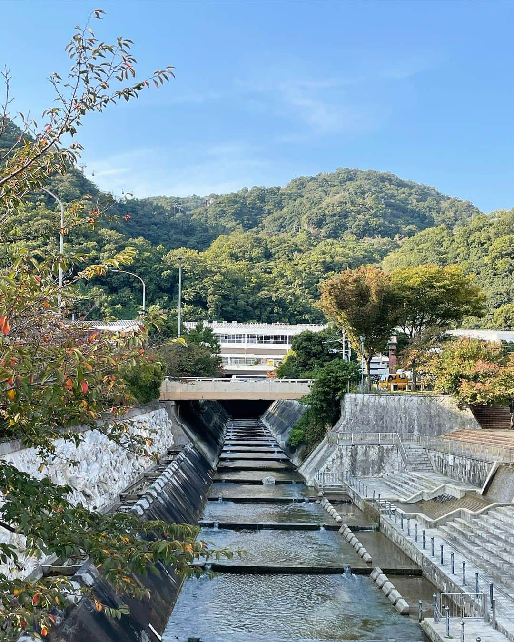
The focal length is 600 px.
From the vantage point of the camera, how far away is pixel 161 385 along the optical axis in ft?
140

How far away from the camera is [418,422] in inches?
1543

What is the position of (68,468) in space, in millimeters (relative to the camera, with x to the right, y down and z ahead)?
(-6374, 4996, 20297)

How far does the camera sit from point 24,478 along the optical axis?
6.49 meters

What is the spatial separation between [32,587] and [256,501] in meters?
27.9

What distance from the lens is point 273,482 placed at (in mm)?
37375

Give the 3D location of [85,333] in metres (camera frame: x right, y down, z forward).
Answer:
(-2.35, 0.18, 8.22)

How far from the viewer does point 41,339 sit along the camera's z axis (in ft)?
20.7

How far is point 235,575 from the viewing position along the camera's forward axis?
70.5ft

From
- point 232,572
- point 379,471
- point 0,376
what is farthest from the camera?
point 379,471

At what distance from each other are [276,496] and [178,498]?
8626mm

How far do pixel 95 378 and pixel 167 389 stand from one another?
38511 mm

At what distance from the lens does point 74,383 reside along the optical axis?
5414 millimetres

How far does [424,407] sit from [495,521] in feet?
53.5

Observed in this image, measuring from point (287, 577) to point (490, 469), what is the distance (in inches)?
486

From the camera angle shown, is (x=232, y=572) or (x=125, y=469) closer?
(x=232, y=572)

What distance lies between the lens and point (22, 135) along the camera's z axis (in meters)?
7.07

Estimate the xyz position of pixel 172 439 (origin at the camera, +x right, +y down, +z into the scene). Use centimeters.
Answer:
(-630, 881, 4472)

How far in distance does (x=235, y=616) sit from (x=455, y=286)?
36.1 meters

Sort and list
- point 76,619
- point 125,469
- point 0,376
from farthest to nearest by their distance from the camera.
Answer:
1. point 125,469
2. point 76,619
3. point 0,376

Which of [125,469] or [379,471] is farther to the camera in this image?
[379,471]

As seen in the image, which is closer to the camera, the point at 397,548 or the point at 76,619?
the point at 76,619

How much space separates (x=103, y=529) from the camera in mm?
6793
